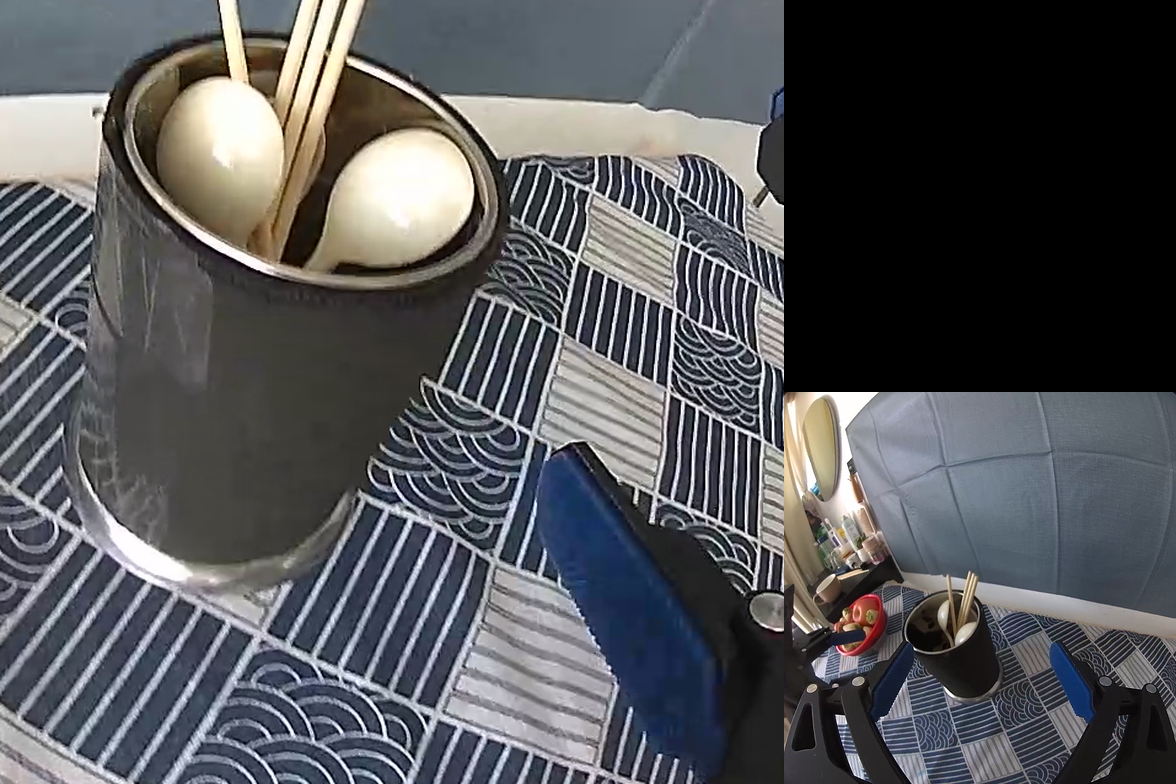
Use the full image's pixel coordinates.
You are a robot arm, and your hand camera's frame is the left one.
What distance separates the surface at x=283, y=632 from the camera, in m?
~0.270m

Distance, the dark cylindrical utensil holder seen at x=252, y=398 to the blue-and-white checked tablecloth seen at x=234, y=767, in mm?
~142mm

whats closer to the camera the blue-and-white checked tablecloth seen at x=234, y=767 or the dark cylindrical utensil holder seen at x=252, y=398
the dark cylindrical utensil holder

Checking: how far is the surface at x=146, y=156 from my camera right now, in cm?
~18.0cm

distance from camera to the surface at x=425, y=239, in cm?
~20.6cm

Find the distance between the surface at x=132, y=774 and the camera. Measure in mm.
~221mm

